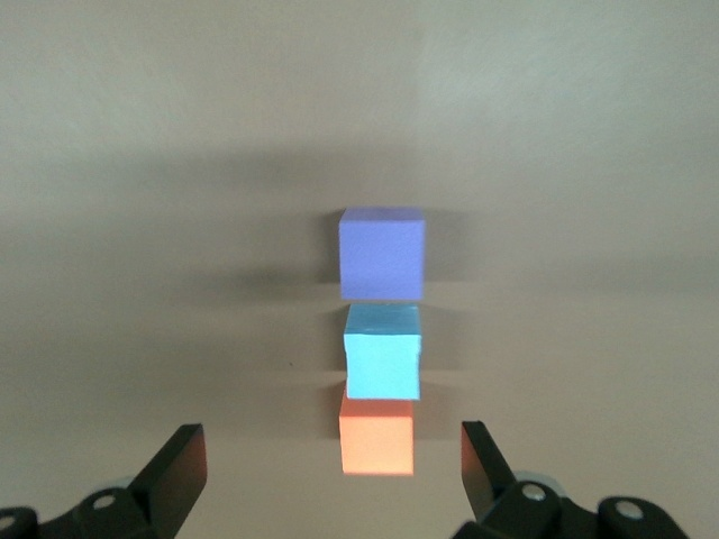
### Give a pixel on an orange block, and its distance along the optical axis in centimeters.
376,444, 36.8cm

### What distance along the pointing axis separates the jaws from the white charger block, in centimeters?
Not found

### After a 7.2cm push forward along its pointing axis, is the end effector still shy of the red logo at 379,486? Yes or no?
Red logo not found

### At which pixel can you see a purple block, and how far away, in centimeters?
383,253, 31.1cm

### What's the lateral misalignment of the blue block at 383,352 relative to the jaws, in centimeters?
2.9cm right

